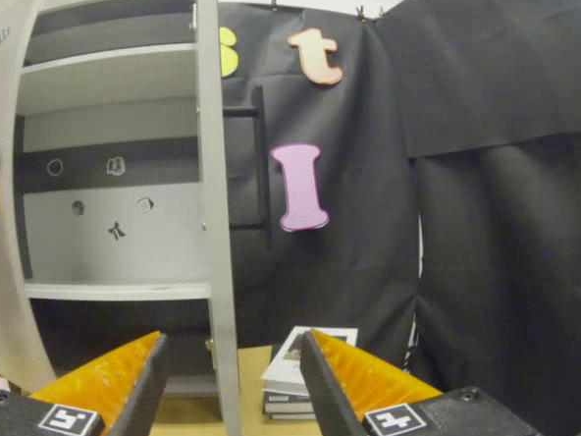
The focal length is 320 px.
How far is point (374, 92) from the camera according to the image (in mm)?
1097

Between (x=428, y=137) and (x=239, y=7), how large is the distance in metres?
0.905

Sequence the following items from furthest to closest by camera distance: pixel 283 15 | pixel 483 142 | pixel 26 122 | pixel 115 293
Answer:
pixel 283 15
pixel 483 142
pixel 26 122
pixel 115 293

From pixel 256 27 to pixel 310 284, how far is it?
1.099 metres

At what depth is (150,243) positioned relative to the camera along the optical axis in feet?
2.327

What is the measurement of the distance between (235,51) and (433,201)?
927mm

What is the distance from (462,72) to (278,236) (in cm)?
86.3

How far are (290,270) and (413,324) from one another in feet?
2.141

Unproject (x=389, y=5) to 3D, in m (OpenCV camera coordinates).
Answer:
(0.522, -1.094, 1.104)

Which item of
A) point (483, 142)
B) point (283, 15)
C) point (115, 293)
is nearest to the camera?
point (115, 293)

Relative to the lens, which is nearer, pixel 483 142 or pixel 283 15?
pixel 483 142

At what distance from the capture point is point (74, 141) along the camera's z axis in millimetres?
619

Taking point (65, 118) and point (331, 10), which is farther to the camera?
point (331, 10)

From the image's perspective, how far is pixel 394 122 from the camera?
1.105m

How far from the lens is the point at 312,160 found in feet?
3.341

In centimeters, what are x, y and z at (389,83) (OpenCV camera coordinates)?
(41.0, -58.3, 110.1)

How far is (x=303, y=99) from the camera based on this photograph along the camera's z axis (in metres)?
1.037

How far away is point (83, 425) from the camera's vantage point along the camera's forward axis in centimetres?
5.3

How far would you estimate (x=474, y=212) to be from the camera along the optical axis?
2.934ft

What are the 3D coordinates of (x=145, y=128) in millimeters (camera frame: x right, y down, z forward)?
(-339, -247, 669)

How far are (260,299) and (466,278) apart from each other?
715mm

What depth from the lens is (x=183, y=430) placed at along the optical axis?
49.2 cm

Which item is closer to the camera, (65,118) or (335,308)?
(65,118)
